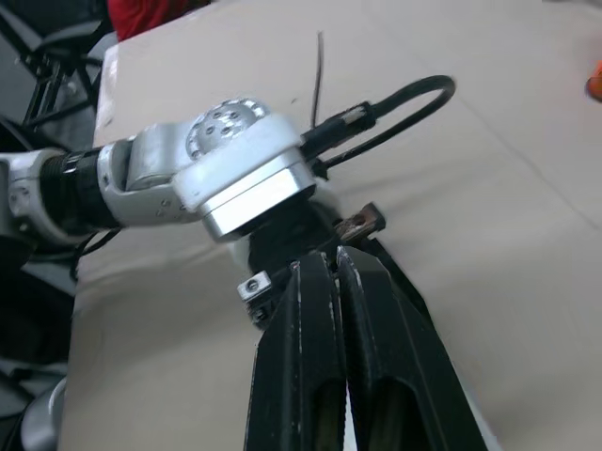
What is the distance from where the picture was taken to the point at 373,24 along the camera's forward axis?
467 mm

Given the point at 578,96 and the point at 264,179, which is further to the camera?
the point at 578,96

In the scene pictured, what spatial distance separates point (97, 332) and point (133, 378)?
0.057m

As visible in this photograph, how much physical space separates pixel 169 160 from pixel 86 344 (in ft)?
0.557

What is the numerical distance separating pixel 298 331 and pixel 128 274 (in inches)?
11.33

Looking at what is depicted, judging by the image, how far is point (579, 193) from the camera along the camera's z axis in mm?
260

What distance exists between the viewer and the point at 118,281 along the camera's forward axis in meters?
0.309

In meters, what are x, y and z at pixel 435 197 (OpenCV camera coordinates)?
(0.102, -0.022, 0.284)

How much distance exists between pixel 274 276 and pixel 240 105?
3.98 inches

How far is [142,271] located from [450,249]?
0.246m

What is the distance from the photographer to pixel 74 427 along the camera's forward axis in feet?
0.796

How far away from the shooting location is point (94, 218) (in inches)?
9.30

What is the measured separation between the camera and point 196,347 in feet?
0.841

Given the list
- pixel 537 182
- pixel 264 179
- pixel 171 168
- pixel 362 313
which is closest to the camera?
pixel 362 313

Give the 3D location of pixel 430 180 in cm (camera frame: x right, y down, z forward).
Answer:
(10.3, -3.7, 29.5)

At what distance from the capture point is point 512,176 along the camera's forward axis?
281 mm

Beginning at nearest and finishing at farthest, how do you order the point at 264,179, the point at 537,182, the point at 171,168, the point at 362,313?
the point at 362,313 → the point at 264,179 → the point at 171,168 → the point at 537,182

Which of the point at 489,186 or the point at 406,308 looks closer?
the point at 406,308

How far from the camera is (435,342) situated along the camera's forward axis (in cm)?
6.6

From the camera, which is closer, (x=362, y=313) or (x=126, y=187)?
(x=362, y=313)

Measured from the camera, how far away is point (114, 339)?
0.905 feet

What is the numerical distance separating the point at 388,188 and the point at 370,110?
0.422 ft

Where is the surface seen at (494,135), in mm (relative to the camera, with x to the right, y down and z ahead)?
(164, -78, 311)
